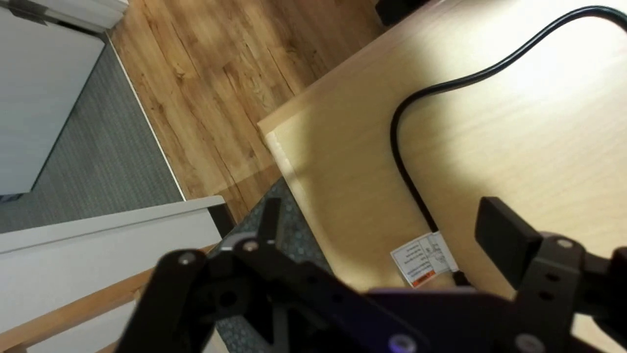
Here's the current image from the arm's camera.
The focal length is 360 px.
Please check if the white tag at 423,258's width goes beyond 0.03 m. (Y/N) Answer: Y
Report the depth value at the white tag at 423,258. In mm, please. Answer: 403
